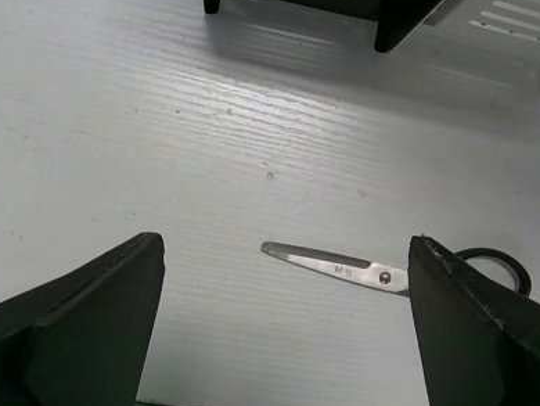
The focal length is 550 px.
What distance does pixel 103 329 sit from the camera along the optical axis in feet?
0.361

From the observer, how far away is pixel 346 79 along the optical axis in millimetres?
311

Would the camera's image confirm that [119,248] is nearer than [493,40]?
Yes

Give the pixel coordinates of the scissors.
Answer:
(403, 275)

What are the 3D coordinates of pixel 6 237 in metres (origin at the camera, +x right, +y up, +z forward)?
(-0.139, -0.018, 0.295)

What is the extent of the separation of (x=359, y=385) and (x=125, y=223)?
159mm

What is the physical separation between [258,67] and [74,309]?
9.16 inches

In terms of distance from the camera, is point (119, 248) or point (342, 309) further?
point (342, 309)

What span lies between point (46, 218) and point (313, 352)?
0.163 metres

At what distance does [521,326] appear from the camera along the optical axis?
8.2 centimetres

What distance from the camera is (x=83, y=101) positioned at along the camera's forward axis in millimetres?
299

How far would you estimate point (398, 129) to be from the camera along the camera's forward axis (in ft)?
1.029

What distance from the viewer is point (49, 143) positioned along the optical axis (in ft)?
0.974

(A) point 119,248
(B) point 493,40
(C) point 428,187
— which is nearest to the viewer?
(A) point 119,248

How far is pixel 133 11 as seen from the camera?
0.302 m

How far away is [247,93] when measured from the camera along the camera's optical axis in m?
0.306

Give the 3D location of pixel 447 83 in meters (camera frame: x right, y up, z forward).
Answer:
(0.106, 0.071, 0.317)

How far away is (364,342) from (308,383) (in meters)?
0.039
